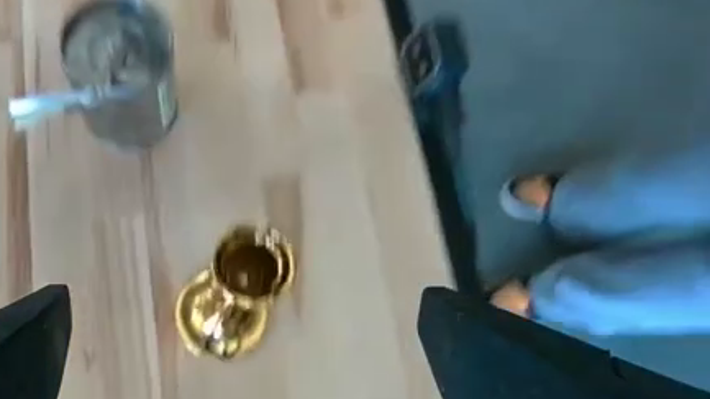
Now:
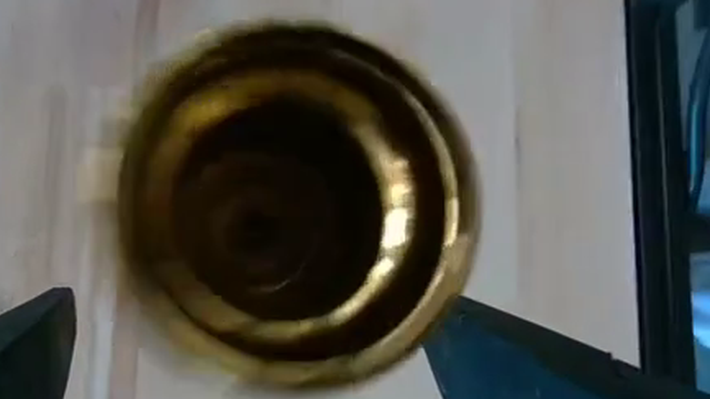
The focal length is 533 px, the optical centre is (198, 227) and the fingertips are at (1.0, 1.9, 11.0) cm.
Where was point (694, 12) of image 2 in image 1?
[448, 127]
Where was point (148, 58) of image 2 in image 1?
[151, 195]
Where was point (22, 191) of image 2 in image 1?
[87, 287]
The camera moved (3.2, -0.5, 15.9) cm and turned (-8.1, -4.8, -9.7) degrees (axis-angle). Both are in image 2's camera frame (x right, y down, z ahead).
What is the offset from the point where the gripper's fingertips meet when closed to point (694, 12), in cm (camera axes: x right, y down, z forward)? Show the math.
Same point in image 1: (448, 127)
Lens distortion: small
With the camera's turn undone = (448, 127) rotated by (8.1, 4.8, 9.7) degrees = (535, 92)
Parallax in x = 535 − 694 = -159 px
Pixels from centre = 535 − 198 = 337 px
Depth = (focal length × move right − pixels from centre × move ahead) / parallax = (533 × 3.2 − 337 × 15.9) / (-159) = (1705.6 − 5358.3) / (-159) = -3652.7 / (-159) = 23.0 cm
Right of the camera ≈ 21.7 cm
Down from the camera ≈ -9.4 cm
From the fingertips = (right, down, depth) − fingertips = (21.7, -9.4, 23.0) − (1.0, 1.9, 11.0) = (20.7, -11.3, 12.0) cm
Is that point where the fingertips would close? no
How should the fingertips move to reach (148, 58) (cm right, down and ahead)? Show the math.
Same point in image 1: (151, 195)
Lens distortion: small
With the camera's turn undone = (151, 195) rotated by (8.1, 4.8, 9.7) degrees = (208, 115)
Parallax in x = 208 − 148 = 60 px
Pixels from centre = 208 − 198 = 10 px
Depth = (focal length × move right − pixels from centre × move ahead) / parallax = (533 × 3.2 − 10 × 15.9) / 60 = (1705.6 − 159) / 60 = 1546.6 / 60 = 25.8 cm
Right of the camera = (x − centre x) × depth / focal length = (148 − 198) × 25.8 / 533 = -2.4 cm
Down from the camera = (y − centre y) × depth / focal length = (58 − 227) × 25.8 / 533 = -8.2 cm
From the fingertips = (right, down, depth) − fingertips = (-2.4, -8.2, 25.8) − (1.0, 1.9, 11.0) = (-3.4, -10.1, 14.8) cm
Is that point where the fingertips would close? no
